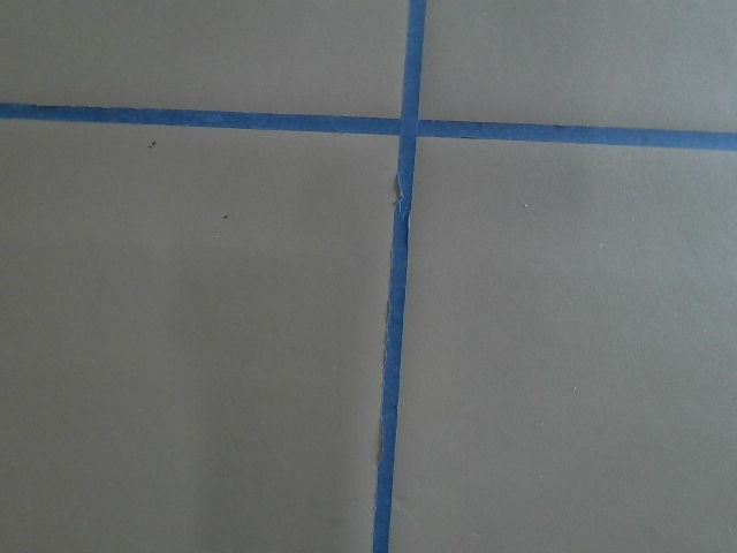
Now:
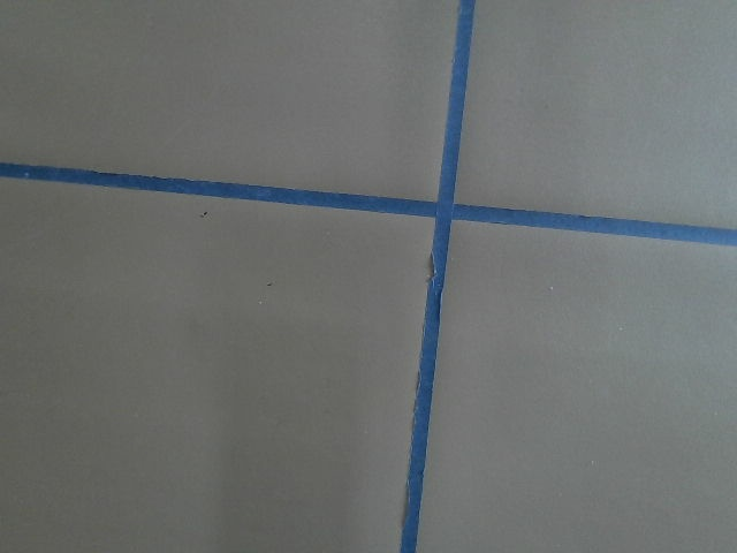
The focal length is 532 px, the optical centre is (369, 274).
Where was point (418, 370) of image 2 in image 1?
[388, 300]
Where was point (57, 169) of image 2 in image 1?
out of view
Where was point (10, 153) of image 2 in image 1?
out of view
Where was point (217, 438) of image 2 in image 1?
[179, 381]
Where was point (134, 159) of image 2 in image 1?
[74, 89]
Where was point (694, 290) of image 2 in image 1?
[680, 200]
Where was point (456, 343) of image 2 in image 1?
[427, 270]
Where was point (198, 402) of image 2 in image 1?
[158, 345]
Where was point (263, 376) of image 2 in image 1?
[224, 314]
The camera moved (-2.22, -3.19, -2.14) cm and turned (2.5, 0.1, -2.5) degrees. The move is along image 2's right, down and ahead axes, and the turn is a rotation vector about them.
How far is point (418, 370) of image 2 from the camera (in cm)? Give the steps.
Match in image 1: (388, 300)
Lens distortion: small
With the camera's turn undone = (388, 300) rotated by (-2.5, -0.1, 2.5) degrees = (385, 324)
Disparity in y = 324 - 370 = -46 px
Pixels from centre = 324 - 274 = 50 px
Depth = (focal length * move down - pixels from centre * move ahead) / disparity = (532 * (-3.19) - 50 * (-2.14)) / (-46) = (-1697.08 - (-107)) / (-46) = -1590.08 / (-46) = 34.6 cm
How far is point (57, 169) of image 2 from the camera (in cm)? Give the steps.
Match in image 1: out of view, so can't triangulate
Depth ~ 36.5 cm
